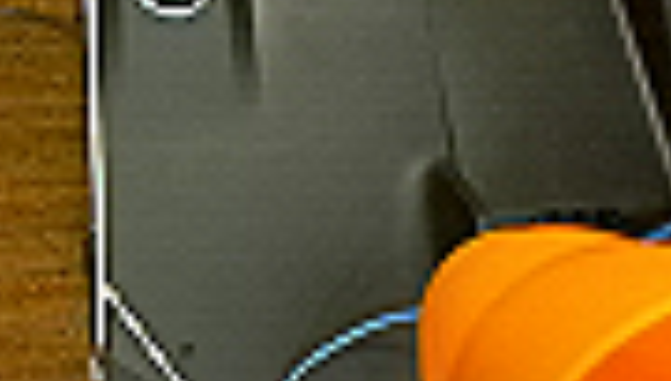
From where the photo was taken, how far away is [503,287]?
0.149 metres

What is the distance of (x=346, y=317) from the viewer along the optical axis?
1.370 feet

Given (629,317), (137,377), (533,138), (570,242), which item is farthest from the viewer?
(533,138)

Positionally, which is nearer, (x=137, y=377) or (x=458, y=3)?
(x=137, y=377)

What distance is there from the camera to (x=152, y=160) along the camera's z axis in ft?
1.358

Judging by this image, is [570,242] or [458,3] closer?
[570,242]

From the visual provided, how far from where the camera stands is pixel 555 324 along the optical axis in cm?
12.4

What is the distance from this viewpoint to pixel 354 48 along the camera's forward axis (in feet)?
1.488

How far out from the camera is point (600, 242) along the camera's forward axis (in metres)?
0.153

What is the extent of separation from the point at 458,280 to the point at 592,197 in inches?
14.36

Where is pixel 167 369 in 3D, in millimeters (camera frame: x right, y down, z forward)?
(-96, 102, 391)

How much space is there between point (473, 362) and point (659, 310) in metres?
0.039

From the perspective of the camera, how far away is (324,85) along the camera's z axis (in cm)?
44.5

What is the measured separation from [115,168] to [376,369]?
0.199 meters

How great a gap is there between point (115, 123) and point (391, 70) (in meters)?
0.183

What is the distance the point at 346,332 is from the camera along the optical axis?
0.416m

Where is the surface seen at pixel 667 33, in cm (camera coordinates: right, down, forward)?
(25.3, -12.0, 51.2)

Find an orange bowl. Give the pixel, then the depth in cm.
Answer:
(644,369), 17.2 cm
